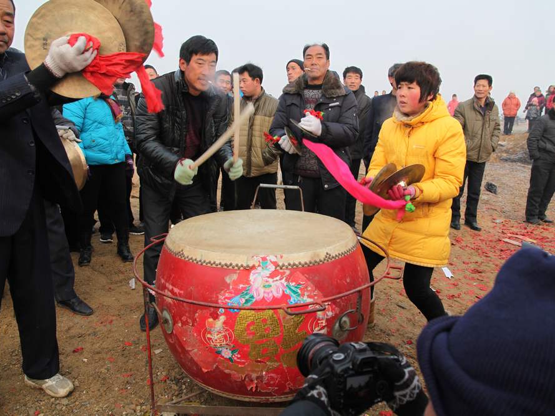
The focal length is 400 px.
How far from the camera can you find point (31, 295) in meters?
2.18

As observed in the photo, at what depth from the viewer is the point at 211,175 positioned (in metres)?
3.27

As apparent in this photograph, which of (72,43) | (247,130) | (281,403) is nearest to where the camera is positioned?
(72,43)

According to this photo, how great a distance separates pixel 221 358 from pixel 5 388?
1530 mm

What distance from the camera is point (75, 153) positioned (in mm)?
3244

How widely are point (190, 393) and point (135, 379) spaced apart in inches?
15.6

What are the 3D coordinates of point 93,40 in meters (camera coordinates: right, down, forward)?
(-0.83, -0.76, 1.80)

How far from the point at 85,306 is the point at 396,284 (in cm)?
286

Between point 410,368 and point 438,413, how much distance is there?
0.25 meters

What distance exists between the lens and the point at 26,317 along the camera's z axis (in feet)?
7.22

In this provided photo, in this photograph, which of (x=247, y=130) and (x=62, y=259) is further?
(x=247, y=130)

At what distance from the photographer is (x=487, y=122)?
5.87 metres

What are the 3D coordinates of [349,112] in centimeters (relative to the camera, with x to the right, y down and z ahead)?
(63, -83, 353)

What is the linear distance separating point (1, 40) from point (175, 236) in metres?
1.24

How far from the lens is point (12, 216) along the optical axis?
1.93 meters

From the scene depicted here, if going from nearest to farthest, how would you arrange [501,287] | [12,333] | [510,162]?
[501,287], [12,333], [510,162]

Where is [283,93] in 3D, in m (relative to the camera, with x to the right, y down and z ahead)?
(0.06, -1.07, 3.76)

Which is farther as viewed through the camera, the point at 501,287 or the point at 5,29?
the point at 5,29

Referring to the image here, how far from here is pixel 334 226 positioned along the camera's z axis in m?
2.27

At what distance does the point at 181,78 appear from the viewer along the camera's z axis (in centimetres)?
291

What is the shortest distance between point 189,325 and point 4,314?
2.25 meters

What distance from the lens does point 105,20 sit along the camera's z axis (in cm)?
190

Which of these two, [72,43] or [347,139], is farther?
[347,139]
